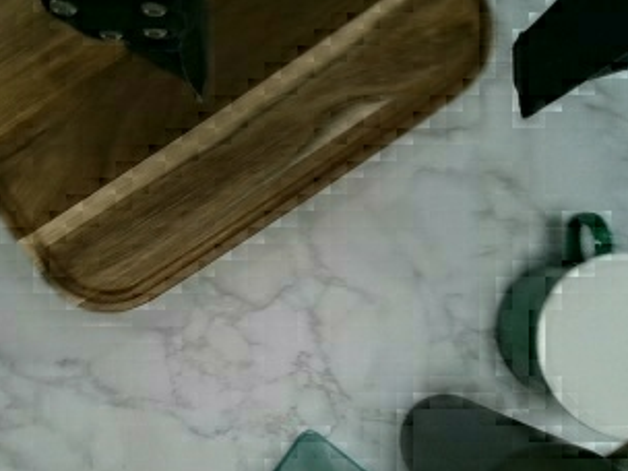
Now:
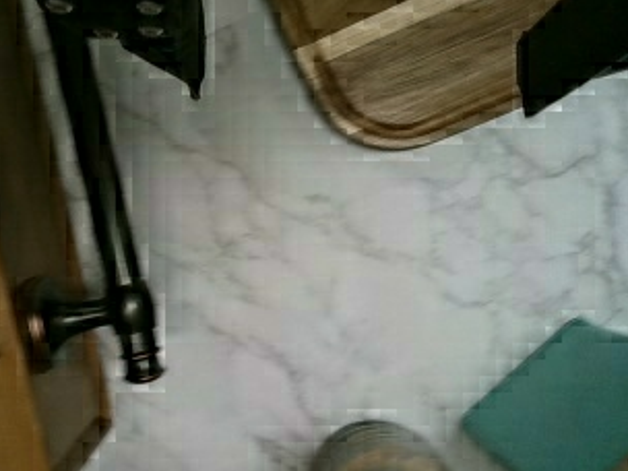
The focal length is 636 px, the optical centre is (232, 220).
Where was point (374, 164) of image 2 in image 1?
[110, 323]
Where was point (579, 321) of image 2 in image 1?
[308, 434]
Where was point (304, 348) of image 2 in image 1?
out of view
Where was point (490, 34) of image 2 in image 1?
[181, 201]
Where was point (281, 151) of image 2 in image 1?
[27, 326]
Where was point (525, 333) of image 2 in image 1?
[265, 452]
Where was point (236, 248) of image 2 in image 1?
[0, 420]
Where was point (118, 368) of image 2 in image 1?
out of view
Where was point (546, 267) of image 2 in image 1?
[272, 389]
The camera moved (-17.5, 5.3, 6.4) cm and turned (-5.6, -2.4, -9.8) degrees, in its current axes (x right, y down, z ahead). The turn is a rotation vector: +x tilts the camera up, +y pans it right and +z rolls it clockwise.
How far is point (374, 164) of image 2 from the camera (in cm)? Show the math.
In image 1: (110, 323)
Lens distortion: small
With the camera's turn undone = (110, 323) rotated by (5.6, 2.4, 9.8) degrees = (128, 240)
Parallax in x = 128 - 374 = -246 px
Pixels from centre = 128 - 232 = -104 px
Depth = (focal length × move right - pixels from centre × move ahead) / parallax = (636 × (-17.5) - (-104) × 6.4) / (-246) = (-11130 - (-665.6)) / (-246) = -10464.4 / (-246) = 42.5 cm
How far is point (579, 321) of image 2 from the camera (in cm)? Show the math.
In image 1: (308, 434)
Lens distortion: small
With the camera's turn undone = (308, 434) rotated by (5.6, 2.4, 9.8) degrees = (301, 380)
Parallax in x = 301 - 579 = -278 px
Pixels from centre = 301 - 232 = 69 px
Depth = (focal length × move right - pixels from centre × move ahead) / parallax = (636 × (-17.5) - 69 × 6.4) / (-278) = (-11130 - 441.6) / (-278) = -11571.6 / (-278) = 41.6 cm
